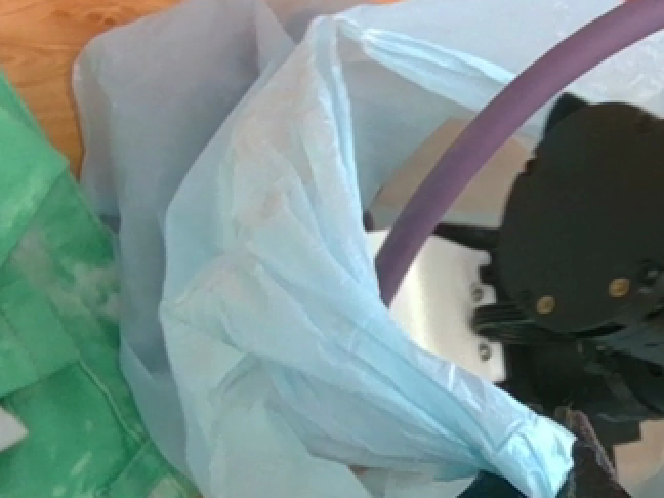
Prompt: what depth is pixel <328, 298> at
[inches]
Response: 5.5in.

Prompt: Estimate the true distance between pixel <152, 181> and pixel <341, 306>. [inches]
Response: I get 8.2in.

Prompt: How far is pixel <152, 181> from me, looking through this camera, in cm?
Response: The depth is 33.5cm.

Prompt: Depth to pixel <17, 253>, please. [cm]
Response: The camera is 31.5cm from pixel <17, 253>.

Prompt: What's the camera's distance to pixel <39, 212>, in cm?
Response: About 33.0cm from the camera.

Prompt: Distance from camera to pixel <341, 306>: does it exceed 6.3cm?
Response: Yep

